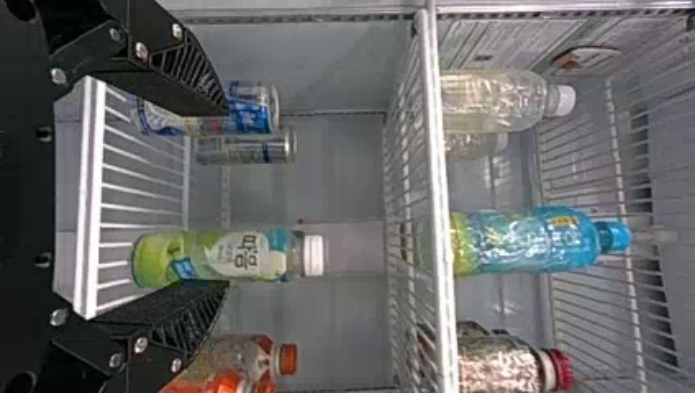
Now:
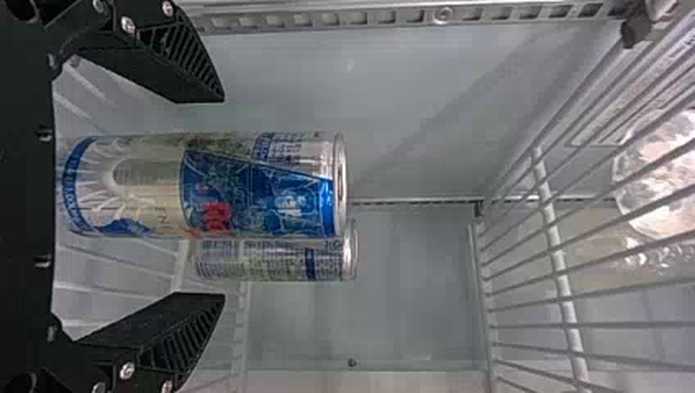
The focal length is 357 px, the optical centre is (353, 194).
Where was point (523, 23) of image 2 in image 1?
[363, 22]
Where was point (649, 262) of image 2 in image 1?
[455, 148]
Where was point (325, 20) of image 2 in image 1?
[260, 19]
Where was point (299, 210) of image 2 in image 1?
[252, 120]
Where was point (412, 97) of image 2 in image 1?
[318, 52]
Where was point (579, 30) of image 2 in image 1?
[395, 24]
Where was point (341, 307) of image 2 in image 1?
[293, 186]
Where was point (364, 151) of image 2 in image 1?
[298, 81]
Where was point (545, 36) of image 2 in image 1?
[378, 26]
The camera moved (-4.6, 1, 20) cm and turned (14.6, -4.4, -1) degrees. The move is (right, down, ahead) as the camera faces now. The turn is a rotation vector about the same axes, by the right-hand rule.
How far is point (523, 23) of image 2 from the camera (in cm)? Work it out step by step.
Same point in image 1: (363, 22)
Lens distortion: small
With the camera's turn undone = (363, 22) rotated by (-14.6, 4.4, 1) degrees = (391, 124)
Shift in x = 391 - 523 = -132 px
Pixels from centre = 391 - 353 = 38 px
Depth = (focal length · move right - pixels from centre · move ahead) / shift = (357 · (-4.6) - 38 · 20) / (-132) = (-1642.2 - 760) / (-132) = -2402.2 / (-132) = 18.2 cm
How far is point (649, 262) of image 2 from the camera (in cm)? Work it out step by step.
Same point in image 1: (455, 148)
Lens distortion: small
With the camera's turn undone = (455, 148) rotated by (-14.6, 4.4, 1) degrees = (486, 242)
Shift in x = 486 - 649 = -163 px
Pixels from centre = 486 - 353 = 133 px
Depth = (focal length · move right - pixels from centre · move ahead) / shift = (357 · (-4.6) - 133 · 20) / (-163) = (-1642.2 - 2660) / (-163) = -4302.2 / (-163) = 26.4 cm
